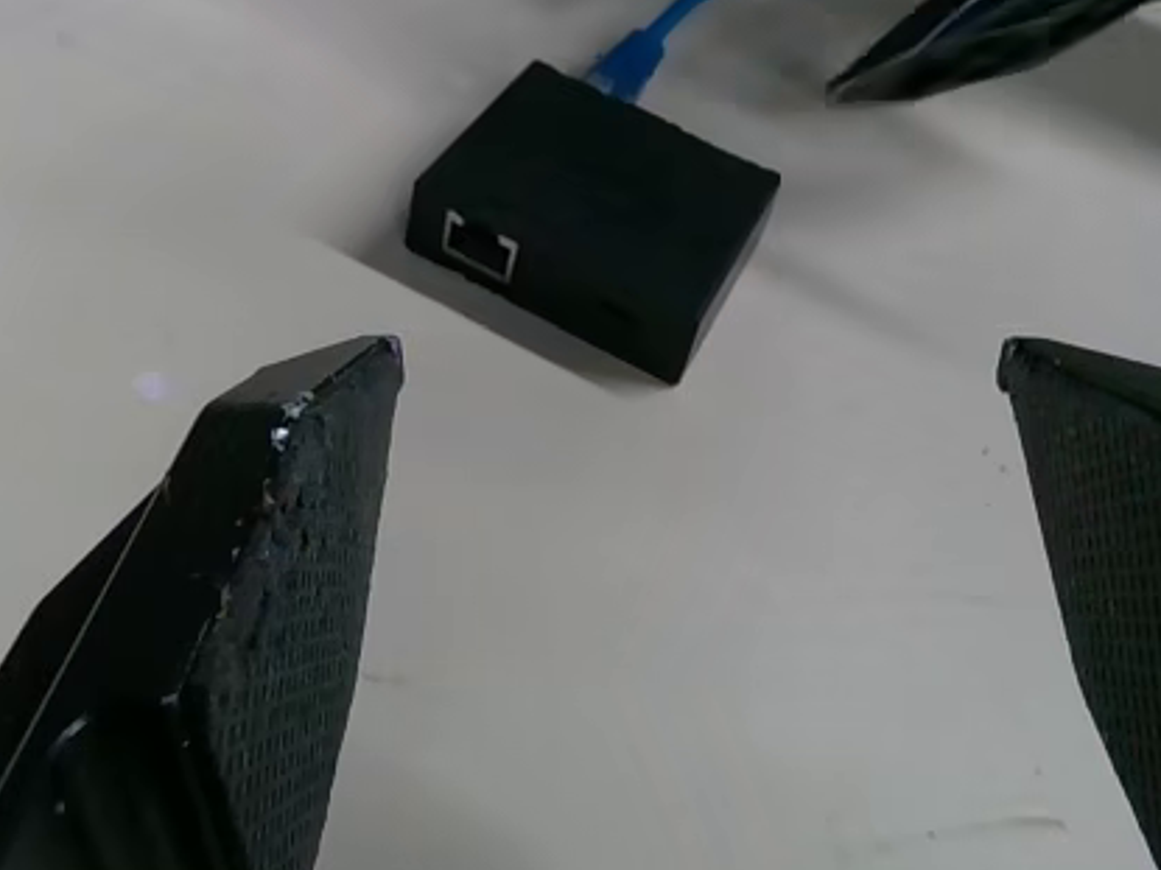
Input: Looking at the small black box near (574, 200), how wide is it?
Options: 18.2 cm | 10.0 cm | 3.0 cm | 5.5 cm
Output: 5.5 cm
